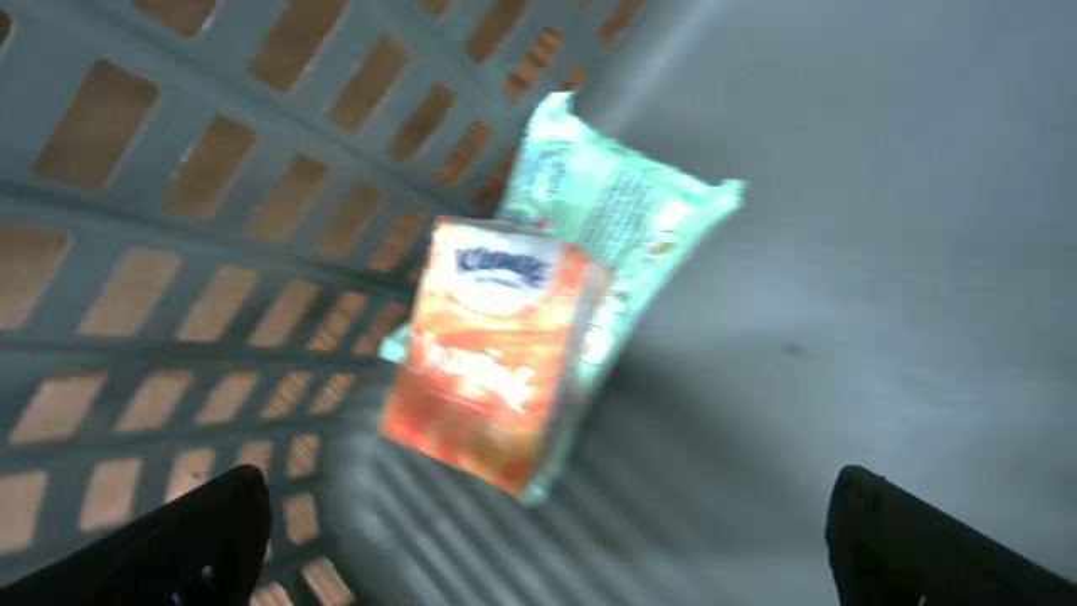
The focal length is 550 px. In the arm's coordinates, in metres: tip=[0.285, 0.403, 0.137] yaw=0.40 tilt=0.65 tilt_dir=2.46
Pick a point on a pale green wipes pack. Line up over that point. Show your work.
Pale green wipes pack: at (593, 194)
Where the gripper would land: (639, 429)
Error right in the picture ≈ -0.009 m
Error up in the picture ≈ 0.077 m
Picture right, in the arm's axes = (cos(yaw), sin(yaw)) = (cos(0.40), sin(0.40)) = (0.921, 0.389)
Picture up, in the arm's axes = (-sin(yaw), cos(yaw)) = (-0.389, 0.921)
Move = error right × picture right + error up × picture up = -0.009 × (0.921, 0.389) + 0.077 × (-0.389, 0.921) = (-0.038, 0.067) m
Goal = tip + move = (0.285, 0.403) + (-0.038, 0.067) = (0.247, 0.470) m
Distance to move = √((-0.038)² + 0.067²) = 0.077 m
Lined up already (within 0.02 m)? 0.077 ≥ 0.02, so no
